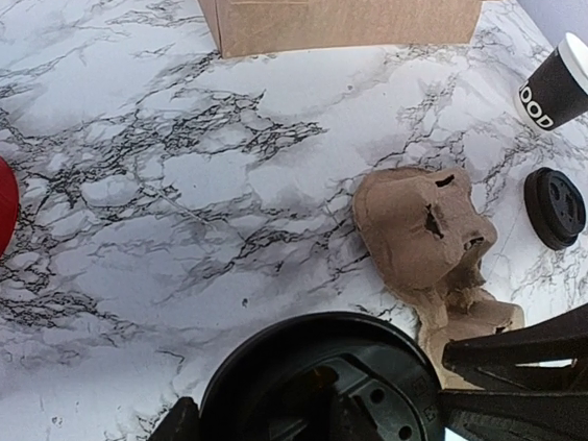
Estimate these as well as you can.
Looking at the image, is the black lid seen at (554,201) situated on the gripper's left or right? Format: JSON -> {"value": "right"}
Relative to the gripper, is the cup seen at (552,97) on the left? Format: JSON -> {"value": false}
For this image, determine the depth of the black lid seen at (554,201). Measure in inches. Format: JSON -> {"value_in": 10.4}
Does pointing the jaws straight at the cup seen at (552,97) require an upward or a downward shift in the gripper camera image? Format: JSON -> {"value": "up"}
